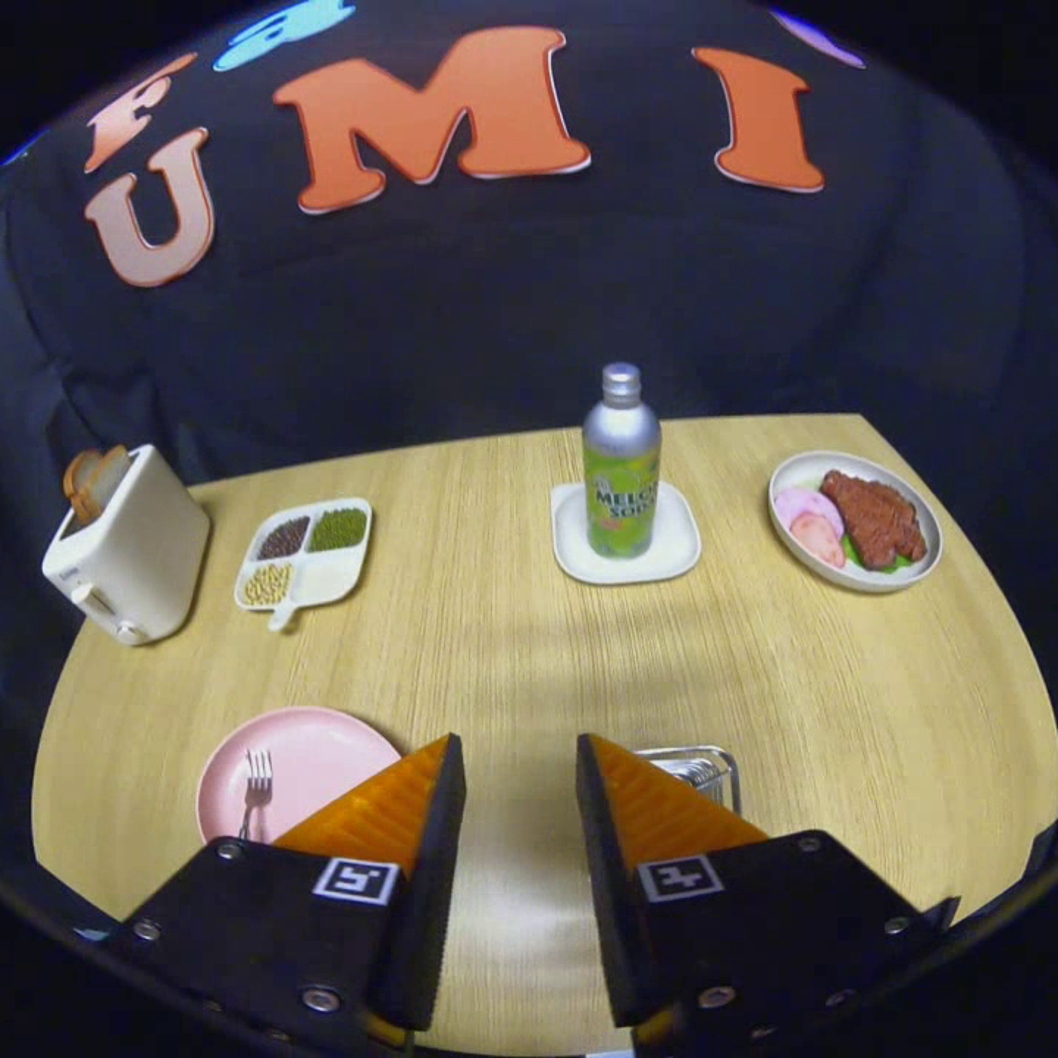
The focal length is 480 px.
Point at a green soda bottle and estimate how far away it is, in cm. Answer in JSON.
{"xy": [622, 435], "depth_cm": 33.0}
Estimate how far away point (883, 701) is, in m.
0.288
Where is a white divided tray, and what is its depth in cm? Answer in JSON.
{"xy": [322, 582], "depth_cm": 45.9}
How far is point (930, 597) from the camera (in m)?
0.338
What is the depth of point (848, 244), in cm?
38.1
